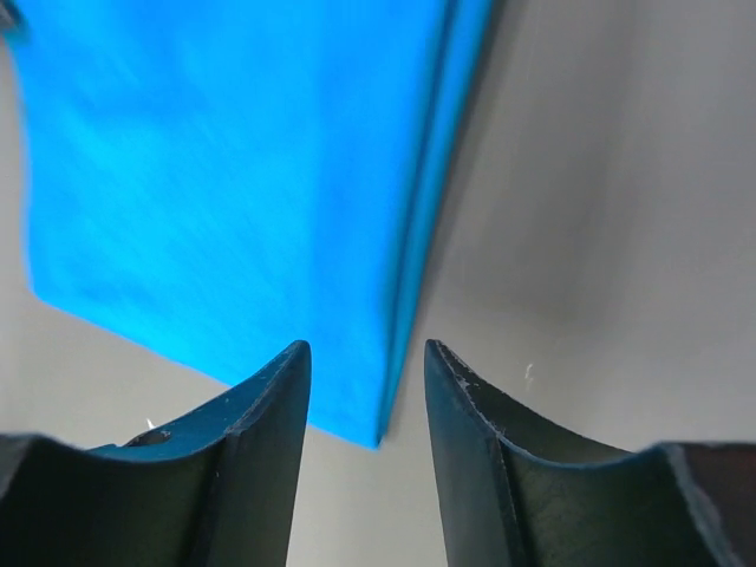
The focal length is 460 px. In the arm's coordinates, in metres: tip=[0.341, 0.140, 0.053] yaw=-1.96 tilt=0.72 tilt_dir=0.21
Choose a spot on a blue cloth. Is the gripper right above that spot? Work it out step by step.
Blue cloth: at (240, 156)
Where the gripper would land: (397, 324)
Offset right in the image ≈ -0.062 m
Offset up in the image ≈ 0.059 m
Image right, in the arm's axes = (cos(yaw), sin(yaw)) = (cos(-1.96), sin(-1.96)) = (-0.379, -0.925)
Image up, in the arm's axes = (-sin(yaw), cos(yaw)) = (0.925, -0.379)
Move = offset right × image right + offset up × image up = -0.062 × (-0.379, -0.925) + 0.059 × (0.925, -0.379) = (0.078, 0.035) m
Goal = tip + move = (0.341, 0.140) + (0.078, 0.035) = (0.419, 0.175) m
Length of the move = √(0.078² + 0.035²) = 0.085 m
Lined up (within 0.02 m)? 0.085 ≥ 0.02, so no
